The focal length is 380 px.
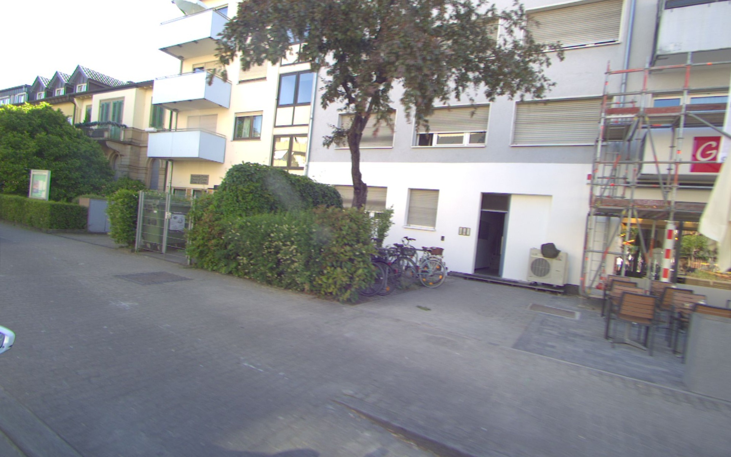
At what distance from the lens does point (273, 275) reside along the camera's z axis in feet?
23.9

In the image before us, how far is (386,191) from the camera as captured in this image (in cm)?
1447

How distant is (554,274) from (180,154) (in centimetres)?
1711

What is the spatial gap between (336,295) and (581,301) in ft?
22.7

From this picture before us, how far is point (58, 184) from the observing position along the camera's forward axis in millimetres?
16699

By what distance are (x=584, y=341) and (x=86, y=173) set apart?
21.2 metres

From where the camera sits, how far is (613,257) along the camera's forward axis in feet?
34.7

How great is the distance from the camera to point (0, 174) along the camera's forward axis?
15.4 m

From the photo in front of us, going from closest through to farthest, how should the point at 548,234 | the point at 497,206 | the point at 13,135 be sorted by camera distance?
the point at 548,234, the point at 497,206, the point at 13,135

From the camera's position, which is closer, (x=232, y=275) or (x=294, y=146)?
(x=232, y=275)

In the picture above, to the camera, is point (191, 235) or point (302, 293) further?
point (191, 235)

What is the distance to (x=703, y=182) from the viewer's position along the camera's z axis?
9683 mm

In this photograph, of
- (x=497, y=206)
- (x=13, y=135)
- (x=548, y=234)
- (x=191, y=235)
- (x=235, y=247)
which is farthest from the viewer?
(x=13, y=135)

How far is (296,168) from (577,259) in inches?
454

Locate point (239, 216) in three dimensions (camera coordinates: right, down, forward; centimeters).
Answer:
(-286, -48, 838)

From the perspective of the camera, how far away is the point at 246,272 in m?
7.71

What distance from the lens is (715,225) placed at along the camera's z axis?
6189 mm

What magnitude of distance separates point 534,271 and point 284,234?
775 centimetres

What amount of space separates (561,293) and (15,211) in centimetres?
1883

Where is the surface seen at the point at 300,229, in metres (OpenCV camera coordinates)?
(-1.24, -0.17, 6.94)

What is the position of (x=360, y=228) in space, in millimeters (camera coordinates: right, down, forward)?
(-113, -180, 6742)

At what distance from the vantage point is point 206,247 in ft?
27.4
